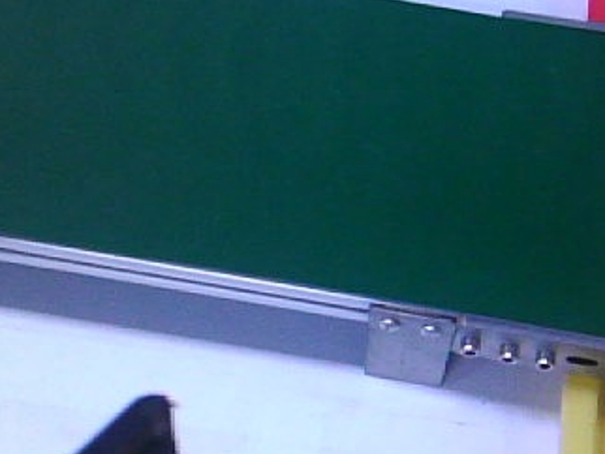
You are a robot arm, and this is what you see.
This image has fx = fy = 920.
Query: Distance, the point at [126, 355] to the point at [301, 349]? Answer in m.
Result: roughly 0.074 meters
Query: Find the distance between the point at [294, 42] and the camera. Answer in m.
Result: Approximately 0.400 meters.
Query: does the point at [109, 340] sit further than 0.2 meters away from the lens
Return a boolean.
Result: True
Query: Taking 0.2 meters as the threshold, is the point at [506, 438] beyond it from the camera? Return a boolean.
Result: True
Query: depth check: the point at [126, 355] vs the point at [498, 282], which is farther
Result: The point at [126, 355].
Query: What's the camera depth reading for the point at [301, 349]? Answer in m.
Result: It's roughly 0.406 meters from the lens.
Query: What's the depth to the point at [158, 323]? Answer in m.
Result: About 0.418 meters from the camera.
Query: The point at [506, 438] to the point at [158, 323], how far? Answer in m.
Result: Around 0.158 meters.
